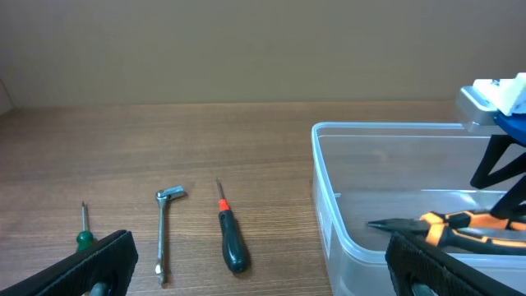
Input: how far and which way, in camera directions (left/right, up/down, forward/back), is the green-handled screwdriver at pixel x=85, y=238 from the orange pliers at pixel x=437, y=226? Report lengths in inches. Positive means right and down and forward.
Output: [-15.0, 0.5, -0.1]
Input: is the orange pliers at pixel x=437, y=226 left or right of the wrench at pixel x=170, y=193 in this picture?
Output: right
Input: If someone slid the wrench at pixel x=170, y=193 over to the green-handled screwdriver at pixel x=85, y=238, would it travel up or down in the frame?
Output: down
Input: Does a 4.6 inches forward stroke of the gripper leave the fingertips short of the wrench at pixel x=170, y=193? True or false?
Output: True.
